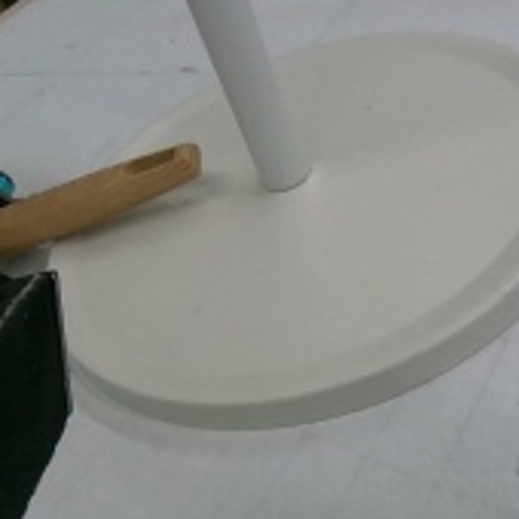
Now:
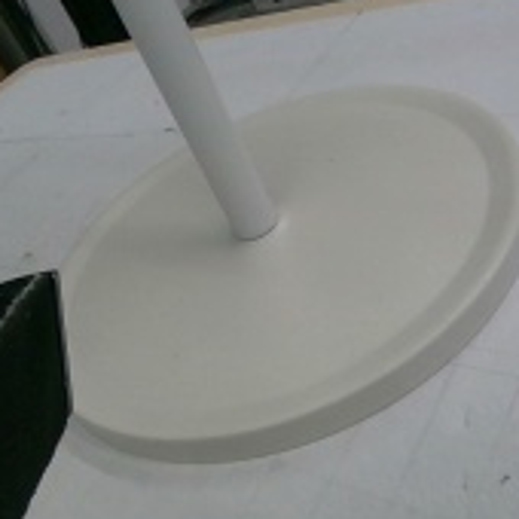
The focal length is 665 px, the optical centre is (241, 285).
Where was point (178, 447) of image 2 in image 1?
[200, 411]
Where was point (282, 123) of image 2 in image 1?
[313, 68]
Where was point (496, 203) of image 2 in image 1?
out of view
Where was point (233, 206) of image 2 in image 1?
[264, 153]
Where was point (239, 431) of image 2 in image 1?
[269, 399]
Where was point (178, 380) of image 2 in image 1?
[200, 339]
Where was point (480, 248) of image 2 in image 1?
out of view
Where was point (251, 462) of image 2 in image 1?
[279, 432]
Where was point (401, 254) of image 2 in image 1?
[449, 216]
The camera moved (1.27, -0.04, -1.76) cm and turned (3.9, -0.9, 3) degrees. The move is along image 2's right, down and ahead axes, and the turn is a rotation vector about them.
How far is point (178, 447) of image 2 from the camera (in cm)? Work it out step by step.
Match in image 1: (200, 411)
Lens distortion: small
With the camera's turn undone = (200, 411) rotated by (-3.9, 0.9, -3) degrees = (218, 460)
Parallax in x = 218 - 178 = 40 px
Pixels from centre = 218 - 241 = -23 px
Depth = (focal length * move right - pixels from centre * move ahead) / parallax = (665 * 1.27 - (-23) * (-1.76)) / 40 = (844.55 - 40.48) / 40 = 804.07 / 40 = 20.1 cm
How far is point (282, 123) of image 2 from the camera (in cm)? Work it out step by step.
Match in image 1: (313, 68)
Lens distortion: small
With the camera's turn undone = (313, 68) rotated by (-3.9, 0.9, -3) degrees = (312, 113)
Parallax in x = 312 - 282 = 30 px
Pixels from centre = 312 - 241 = 71 px
Depth = (focal length * move right - pixels from centre * move ahead) / parallax = (665 * 1.27 - 71 * (-1.76)) / 30 = (844.55 - (-124.96)) / 30 = 969.51 / 30 = 32.3 cm
